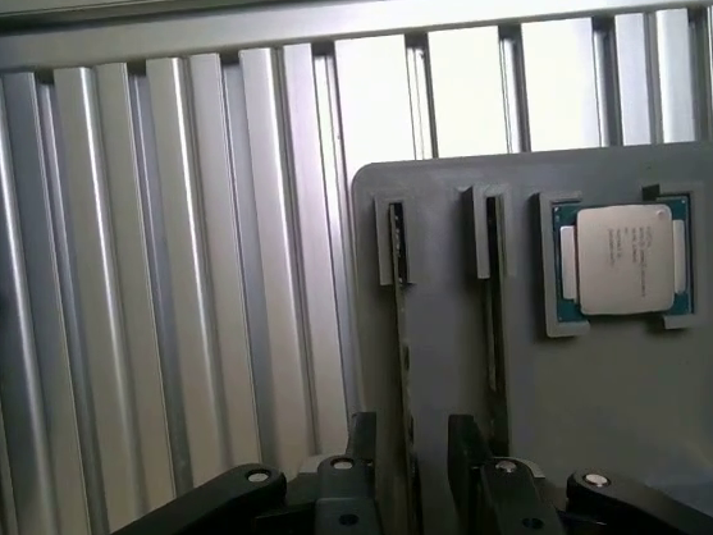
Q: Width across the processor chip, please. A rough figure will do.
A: I'd say 38 mm.
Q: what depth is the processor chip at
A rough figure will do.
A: It's about 195 mm away.
